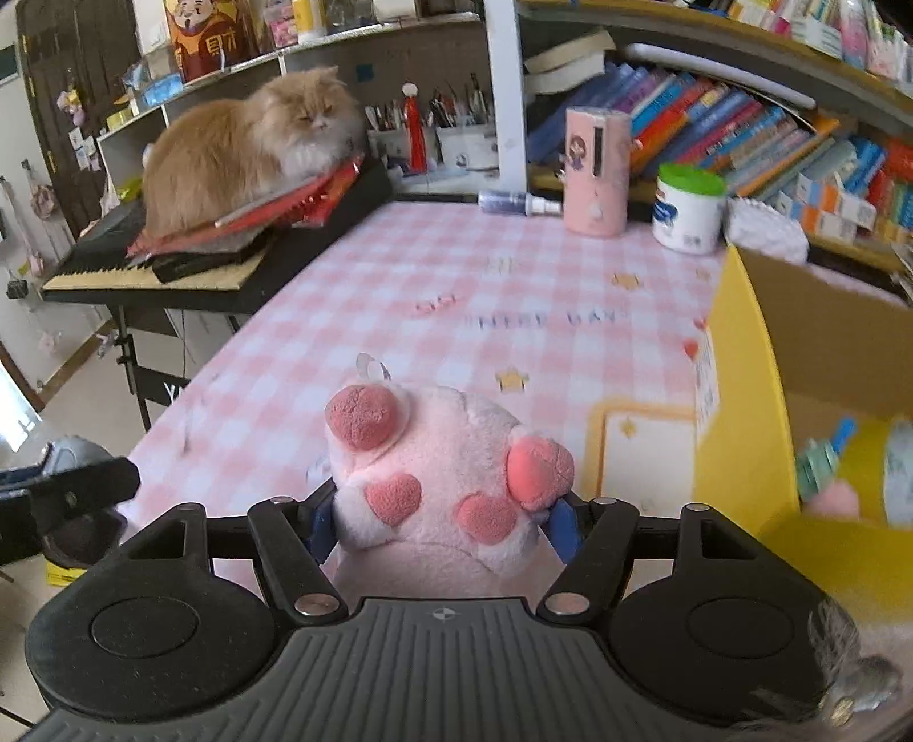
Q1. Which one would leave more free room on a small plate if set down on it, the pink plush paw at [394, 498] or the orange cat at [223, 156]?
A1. the pink plush paw

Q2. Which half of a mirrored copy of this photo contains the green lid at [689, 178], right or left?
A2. left

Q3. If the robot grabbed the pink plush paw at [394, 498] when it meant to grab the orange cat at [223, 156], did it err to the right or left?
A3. right

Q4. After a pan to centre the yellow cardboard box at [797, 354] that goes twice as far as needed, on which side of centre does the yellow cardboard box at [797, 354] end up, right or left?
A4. left

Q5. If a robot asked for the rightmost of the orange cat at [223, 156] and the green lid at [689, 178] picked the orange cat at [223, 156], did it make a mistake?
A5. yes

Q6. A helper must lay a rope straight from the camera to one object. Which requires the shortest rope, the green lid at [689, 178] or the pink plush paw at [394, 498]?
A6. the pink plush paw

